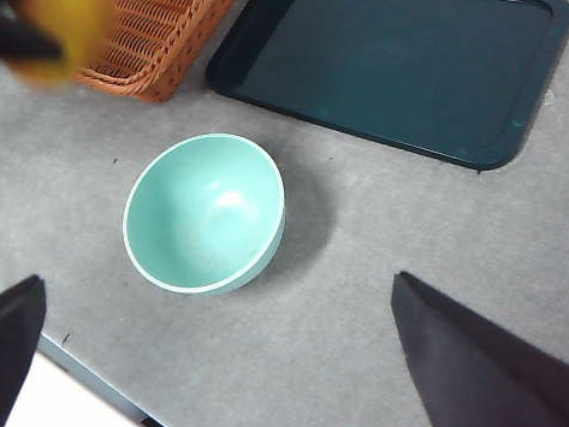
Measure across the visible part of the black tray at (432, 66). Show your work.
Actual span ~ 26.8 cm
Edge pixels: (246, 6), (544, 89)
Span in pixels = sqrt((544 - 246)**2 + (89 - 6)**2) = 309 px
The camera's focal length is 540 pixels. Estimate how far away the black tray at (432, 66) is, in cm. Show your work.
Depth = focal length * actual span / span in pixels = 540 * 26.8 / 309 = 46.8 cm
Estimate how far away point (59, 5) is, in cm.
27.2
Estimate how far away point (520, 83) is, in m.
0.395
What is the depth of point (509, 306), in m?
0.330
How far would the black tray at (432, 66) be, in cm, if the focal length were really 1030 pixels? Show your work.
Depth = focal length * actual span / span in pixels = 1030 * 26.8 / 309 = 89.3 cm
